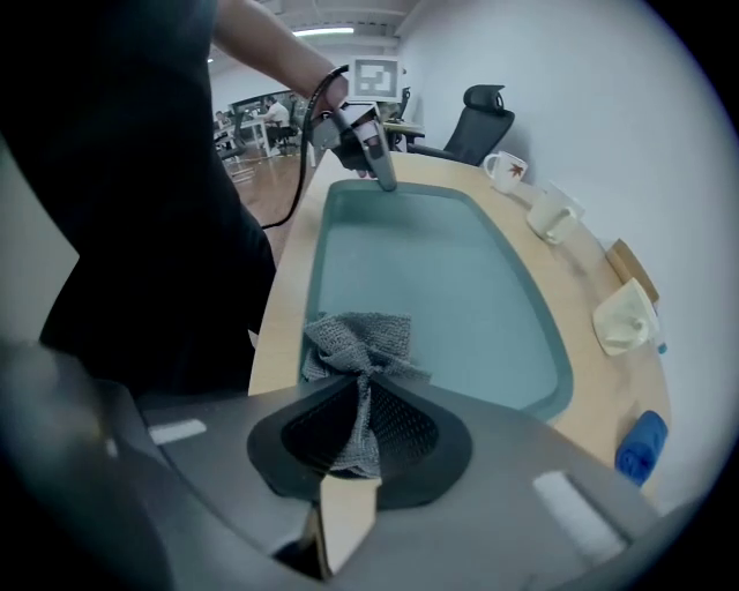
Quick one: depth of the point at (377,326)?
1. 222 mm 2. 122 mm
2.
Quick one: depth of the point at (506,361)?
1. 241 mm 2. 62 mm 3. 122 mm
3.
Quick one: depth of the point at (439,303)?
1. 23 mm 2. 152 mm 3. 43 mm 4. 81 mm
2.
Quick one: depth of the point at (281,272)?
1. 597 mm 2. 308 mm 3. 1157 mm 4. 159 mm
4.
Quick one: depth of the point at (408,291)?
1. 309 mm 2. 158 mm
2.
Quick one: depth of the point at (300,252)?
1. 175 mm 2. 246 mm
1.
